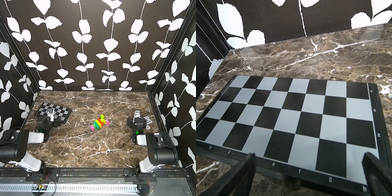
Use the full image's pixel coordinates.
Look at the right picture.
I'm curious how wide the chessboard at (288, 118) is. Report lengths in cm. 13.9 centimeters
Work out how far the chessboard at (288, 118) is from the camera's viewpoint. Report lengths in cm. 15.6 centimeters
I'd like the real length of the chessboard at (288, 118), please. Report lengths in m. 0.272 meters
